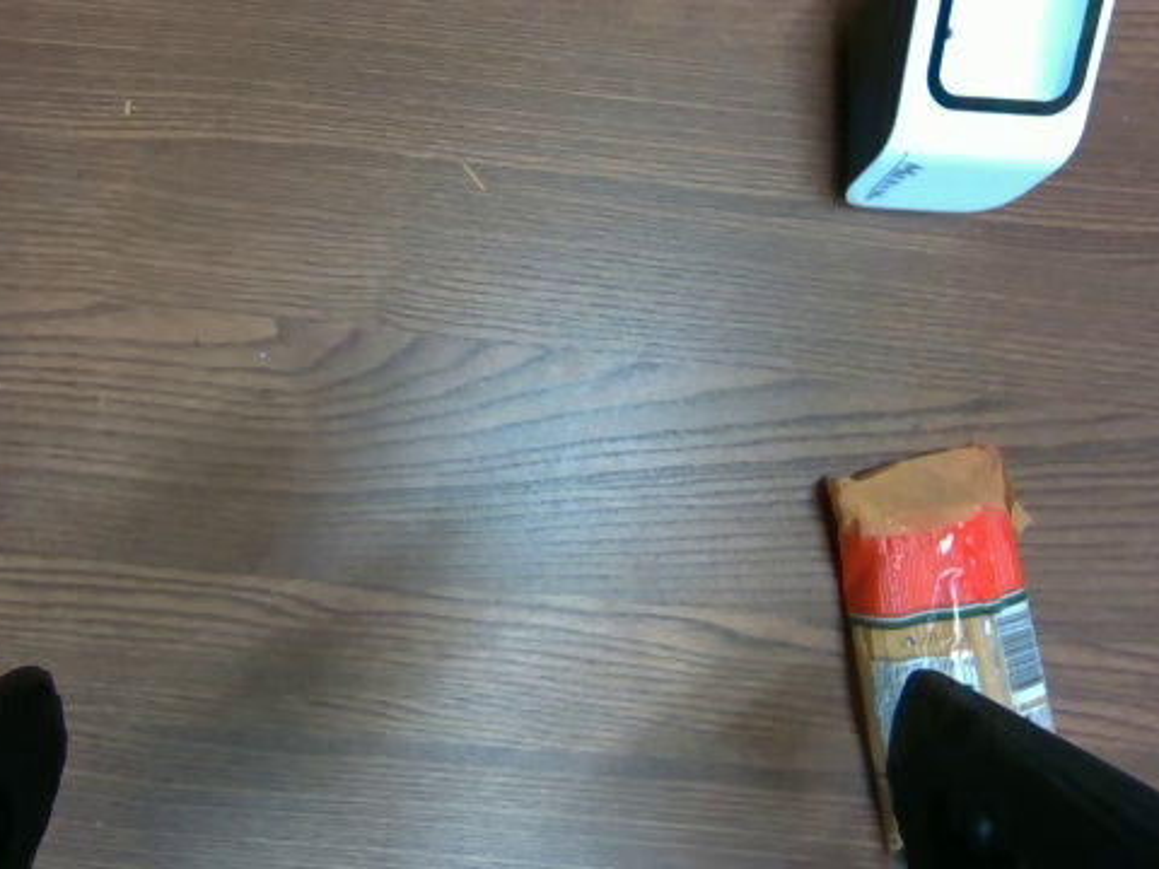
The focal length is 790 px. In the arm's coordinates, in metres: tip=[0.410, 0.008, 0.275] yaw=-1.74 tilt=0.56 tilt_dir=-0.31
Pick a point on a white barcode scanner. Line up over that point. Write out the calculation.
White barcode scanner: at (967, 92)
Where the gripper would land: (412, 566)
Gap right in the image ≈ 0.241 m
Gap up in the image ≈ 0.214 m
Image right, in the arm's axes = (cos(yaw), sin(yaw)) = (cos(-1.74), sin(-1.74)) = (-0.168, -0.986)
Image up, in the arm's axes = (-sin(yaw), cos(yaw)) = (0.986, -0.168)
Move = gap right * image right + gap up * image up = 0.241 * (-0.168, -0.986) + 0.214 * (0.986, -0.168) = (0.171, -0.274) m
New position = tip + move = (0.410, 0.008) + (0.171, -0.274) = (0.581, -0.266) m
Length of the move = sqrt(0.171^2 + (-0.274)^2) = 0.323 m
Already lined up (within 0.02 m)? 0.323 >= 0.02, so no
